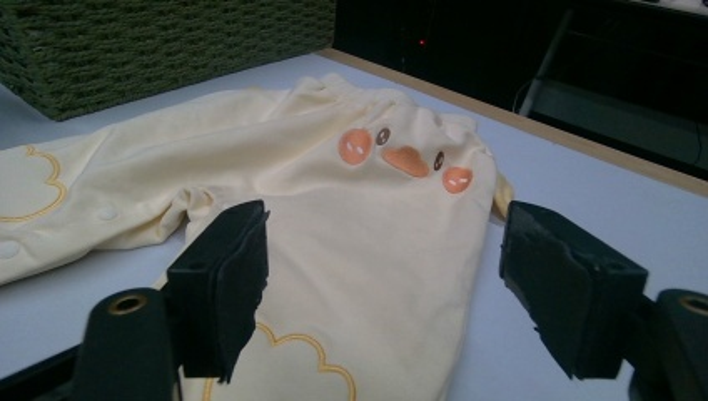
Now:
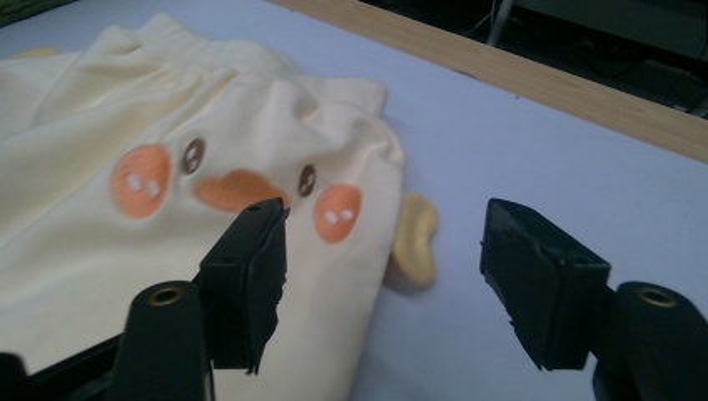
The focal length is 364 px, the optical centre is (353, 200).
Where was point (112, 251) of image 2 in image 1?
[341, 177]
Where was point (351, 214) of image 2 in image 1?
[466, 180]
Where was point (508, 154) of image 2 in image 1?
[551, 171]
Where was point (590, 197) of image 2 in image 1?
[607, 198]
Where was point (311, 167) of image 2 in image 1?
[442, 153]
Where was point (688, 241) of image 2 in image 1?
[673, 225]
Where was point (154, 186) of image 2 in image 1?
[360, 149]
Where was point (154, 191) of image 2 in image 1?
[360, 151]
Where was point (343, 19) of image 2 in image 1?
[424, 92]
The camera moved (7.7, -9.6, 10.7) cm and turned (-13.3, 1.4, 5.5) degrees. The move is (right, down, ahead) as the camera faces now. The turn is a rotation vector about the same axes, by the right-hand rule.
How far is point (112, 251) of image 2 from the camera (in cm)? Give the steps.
In image 1: (341, 177)
Lens distortion: small
With the camera's turn undone = (341, 177) rotated by (13.3, -1.4, -5.5) degrees = (325, 91)
Shift in x = 325 − 112 = 213 px
Pixels from centre = 325 − 353 = -28 px
Depth = (focal length × move right − pixels from centre × move ahead) / shift = (364 × 7.7 − (-28) × 10.7) / 213 = (2802.8 − (-299.6)) / 213 = 3102.4 / 213 = 14.6 cm
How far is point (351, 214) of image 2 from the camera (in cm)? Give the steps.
In image 1: (466, 180)
Lens distortion: small
With the camera's turn undone = (466, 180) rotated by (13.3, -1.4, -5.5) degrees = (454, 82)
Shift in y = 82 − 214 = -132 px
Pixels from centre = 82 − 200 = -118 px
Depth = (focal length × move down − pixels from centre × move ahead) / shift = (364 × (-9.6) − (-118) × 10.7) / (-132) = (-3494.4 − (-1262.6)) / (-132) = -2231.8 / (-132) = 16.9 cm
